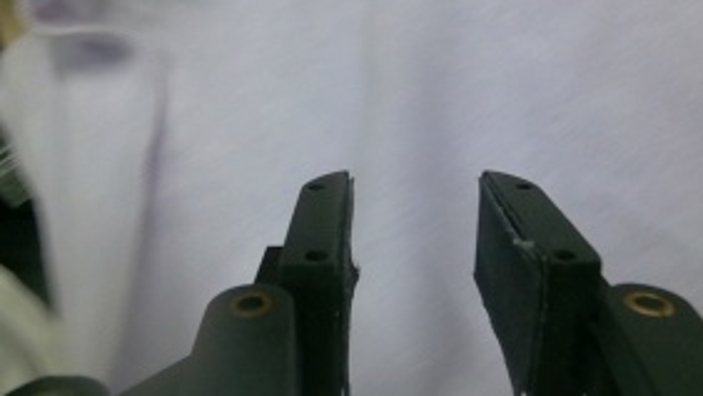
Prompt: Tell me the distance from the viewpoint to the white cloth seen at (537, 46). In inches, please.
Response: 8 inches

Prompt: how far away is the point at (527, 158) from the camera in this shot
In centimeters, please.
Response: 18 centimeters

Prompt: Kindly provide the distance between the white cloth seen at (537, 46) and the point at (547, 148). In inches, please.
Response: 2 inches

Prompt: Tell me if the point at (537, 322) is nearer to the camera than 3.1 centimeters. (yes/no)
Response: no

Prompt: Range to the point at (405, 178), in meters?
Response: 0.19 meters

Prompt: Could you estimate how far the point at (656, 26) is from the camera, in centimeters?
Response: 19 centimeters

